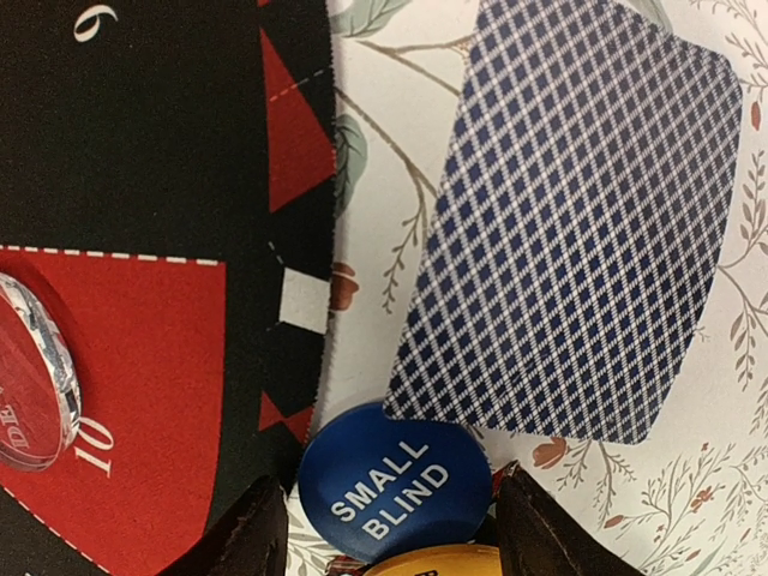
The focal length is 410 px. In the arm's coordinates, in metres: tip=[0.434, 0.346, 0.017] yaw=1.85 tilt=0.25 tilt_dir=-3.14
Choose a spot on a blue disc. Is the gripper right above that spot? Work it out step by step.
Blue disc: pixel (388, 486)
Going straight down, the gripper lands at: (391, 494)
Error right in the picture ≈ -0.001 m
Error up in the picture ≈ 0.004 m
Picture right, in the arm's axes = (cos(yaw), sin(yaw)) = (cos(1.85), sin(1.85)) = (-0.276, 0.961)
Picture up, in the arm's axes = (-sin(yaw), cos(yaw)) = (-0.961, -0.276)
Move = error right * picture right + error up * picture up = -0.001 * (-0.276, 0.961) + 0.004 * (-0.961, -0.276) = (-0.004, -0.002) m
Target = tip + move = (0.434, 0.346) + (-0.004, -0.002) = (0.430, 0.344) m
Length of the move = sqrt((-0.004)^2 + (-0.002)^2) = 0.004 m
Lined up (within 0.02 m)? 0.004 < 0.02, so yes
